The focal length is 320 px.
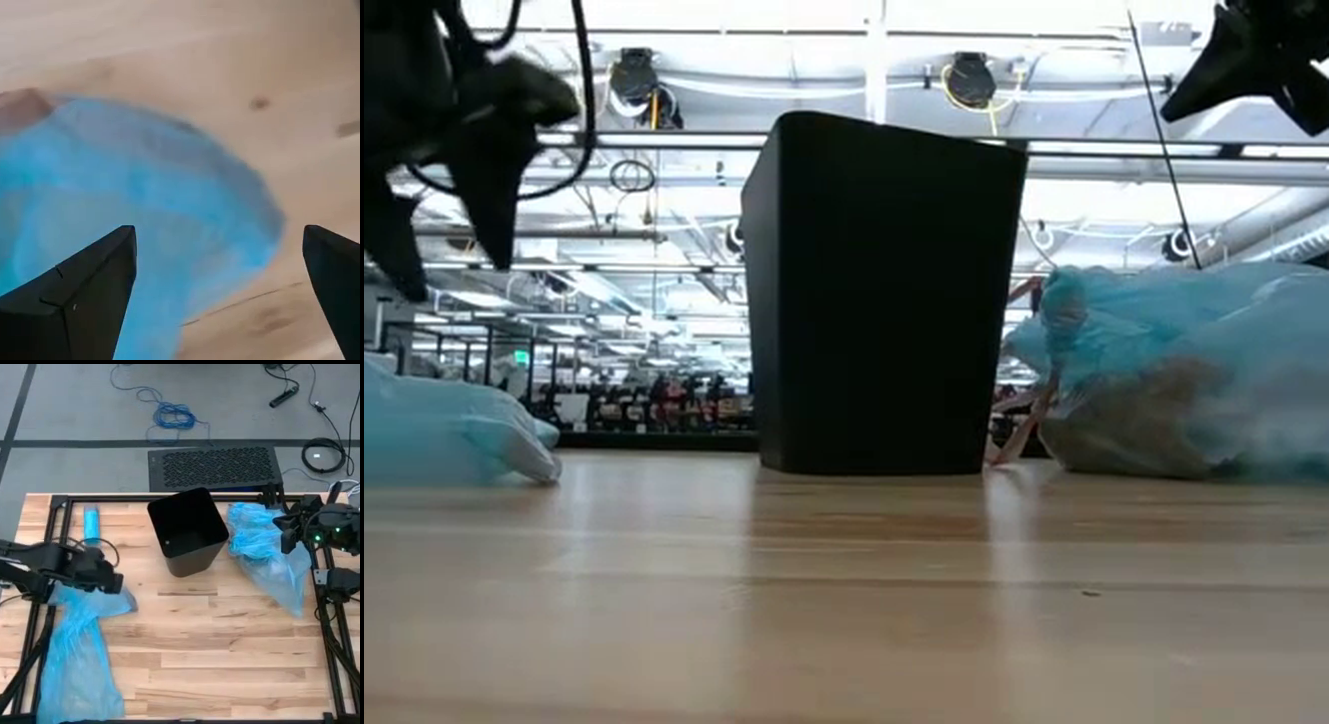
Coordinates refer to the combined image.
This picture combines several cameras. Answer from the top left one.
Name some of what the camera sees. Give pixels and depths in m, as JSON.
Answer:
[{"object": "translucent light-blue plastic bag", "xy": [61, 200], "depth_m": 0.200}]

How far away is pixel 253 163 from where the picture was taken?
22.8cm

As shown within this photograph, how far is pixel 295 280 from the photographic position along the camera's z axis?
0.252 metres

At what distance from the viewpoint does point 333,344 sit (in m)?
0.273

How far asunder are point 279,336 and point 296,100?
0.186m

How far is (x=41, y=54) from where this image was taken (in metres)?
0.187

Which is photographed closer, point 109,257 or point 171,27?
point 109,257

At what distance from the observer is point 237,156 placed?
0.224 meters

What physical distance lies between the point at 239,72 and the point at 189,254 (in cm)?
12.9

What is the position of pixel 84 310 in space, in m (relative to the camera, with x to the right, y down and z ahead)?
(-0.019, 0.027, 0.066)

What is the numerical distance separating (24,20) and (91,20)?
0.117 ft

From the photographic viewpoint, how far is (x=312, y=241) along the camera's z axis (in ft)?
0.311

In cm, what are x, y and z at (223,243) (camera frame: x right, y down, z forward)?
(3.1, 4.6, 23.1)

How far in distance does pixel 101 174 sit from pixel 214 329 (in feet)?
0.469

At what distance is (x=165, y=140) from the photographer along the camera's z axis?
210 millimetres

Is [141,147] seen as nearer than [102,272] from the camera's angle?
No

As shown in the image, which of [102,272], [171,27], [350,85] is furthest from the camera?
[350,85]

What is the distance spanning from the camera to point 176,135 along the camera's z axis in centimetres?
21.1
